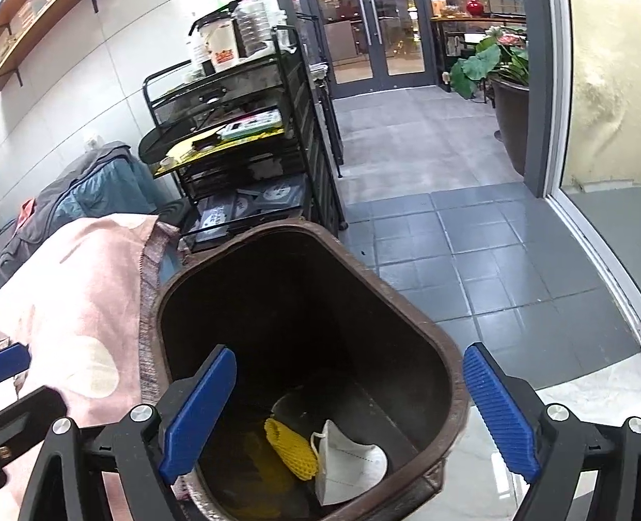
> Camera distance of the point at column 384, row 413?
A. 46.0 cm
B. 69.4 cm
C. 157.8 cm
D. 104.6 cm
A
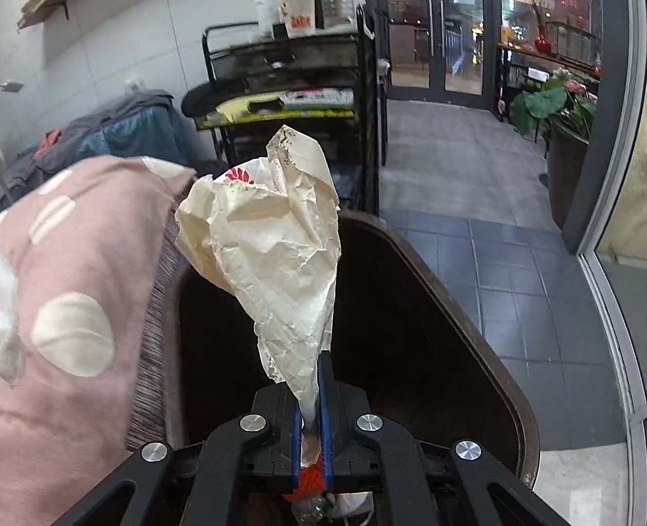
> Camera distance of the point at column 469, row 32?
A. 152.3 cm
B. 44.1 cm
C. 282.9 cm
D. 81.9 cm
C
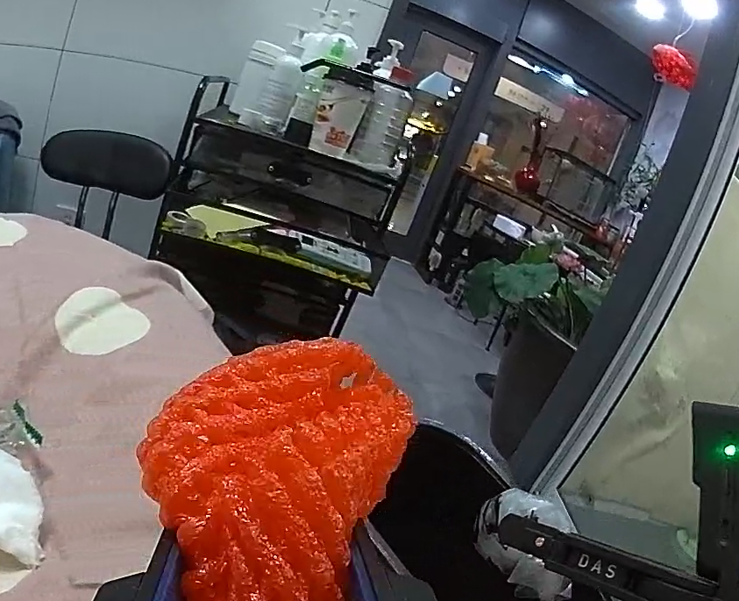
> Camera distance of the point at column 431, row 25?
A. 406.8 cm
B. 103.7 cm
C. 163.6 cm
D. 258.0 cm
A
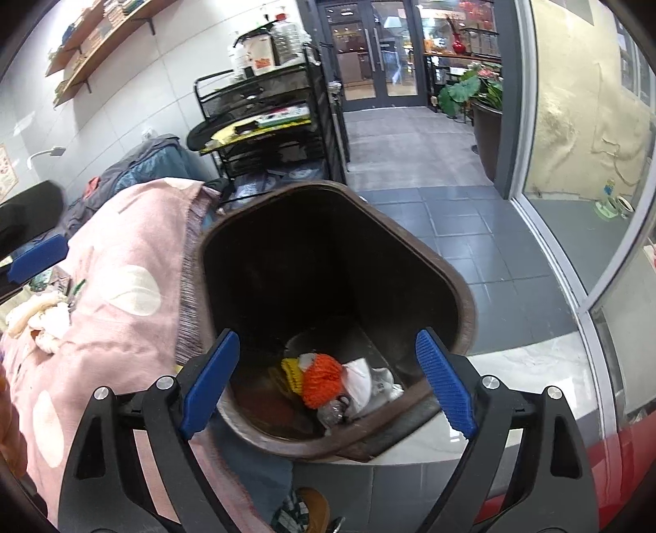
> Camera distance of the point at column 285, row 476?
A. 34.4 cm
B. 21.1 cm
B
